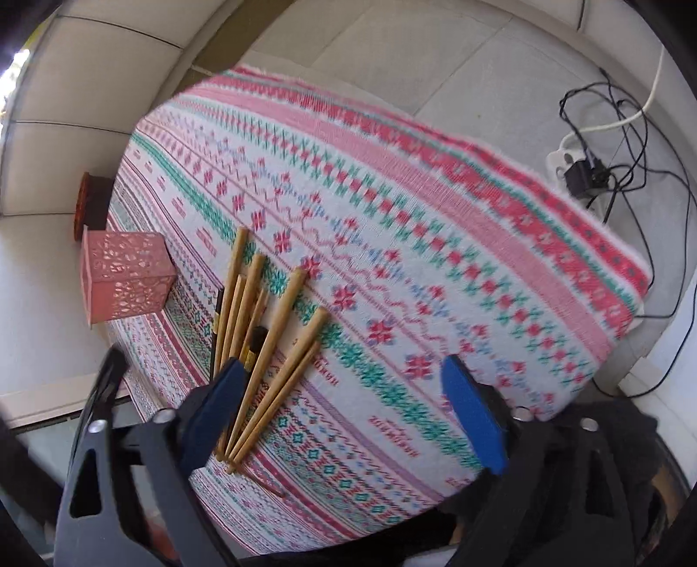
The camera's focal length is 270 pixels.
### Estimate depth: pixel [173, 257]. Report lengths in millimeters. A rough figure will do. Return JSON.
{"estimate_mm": 249}

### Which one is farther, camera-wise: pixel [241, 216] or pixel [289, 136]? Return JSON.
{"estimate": "pixel [241, 216]"}

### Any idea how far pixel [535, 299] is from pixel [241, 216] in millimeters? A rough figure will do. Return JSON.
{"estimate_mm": 202}

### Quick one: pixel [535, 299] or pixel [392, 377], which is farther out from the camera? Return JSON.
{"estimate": "pixel [392, 377]"}

